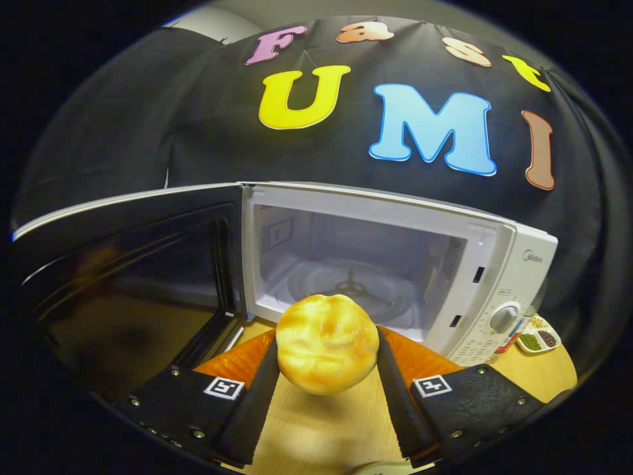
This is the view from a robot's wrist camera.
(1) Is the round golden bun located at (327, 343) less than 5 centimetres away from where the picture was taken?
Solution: No.
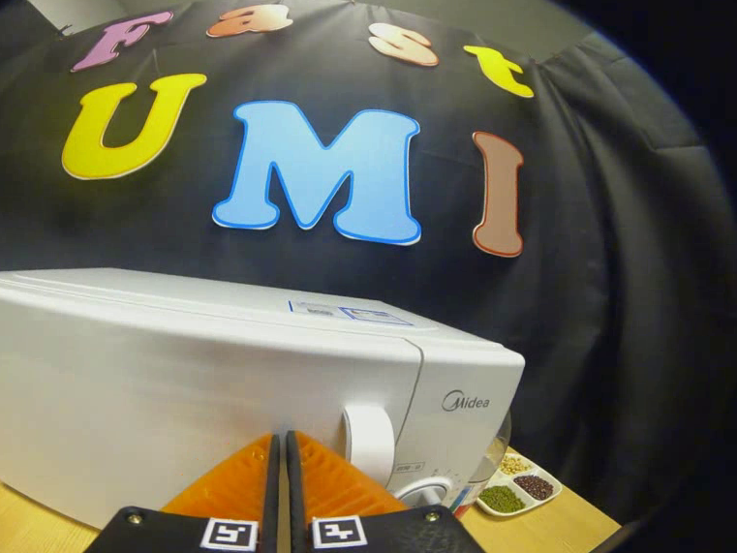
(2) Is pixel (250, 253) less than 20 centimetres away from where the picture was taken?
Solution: No.
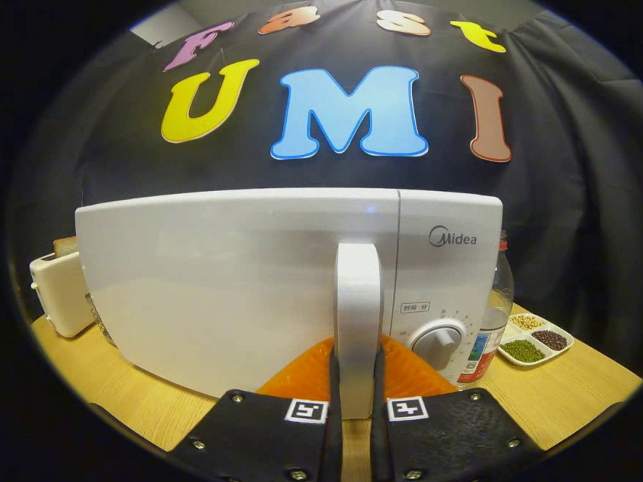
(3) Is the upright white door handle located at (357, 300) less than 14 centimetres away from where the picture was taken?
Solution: Yes.
